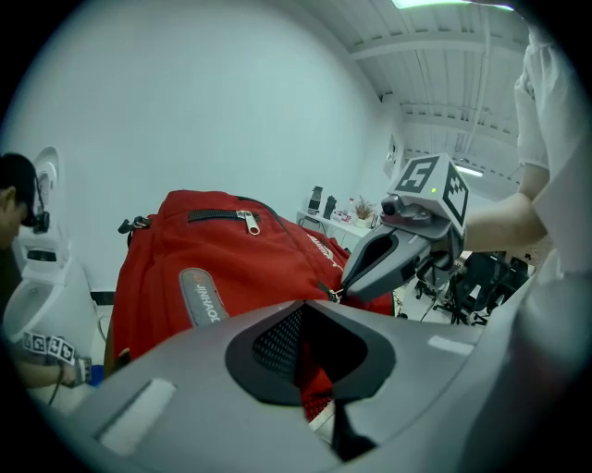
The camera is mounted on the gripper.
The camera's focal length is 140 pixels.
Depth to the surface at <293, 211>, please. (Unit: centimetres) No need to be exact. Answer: roughly 119 cm
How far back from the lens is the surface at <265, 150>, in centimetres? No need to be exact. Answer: roughly 83 cm
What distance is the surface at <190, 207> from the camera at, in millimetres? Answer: roughly 145 mm
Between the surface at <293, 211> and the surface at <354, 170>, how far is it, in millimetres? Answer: roughly 986 mm
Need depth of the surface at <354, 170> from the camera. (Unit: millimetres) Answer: roughly 1531 mm
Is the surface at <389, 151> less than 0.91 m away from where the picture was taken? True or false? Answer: false
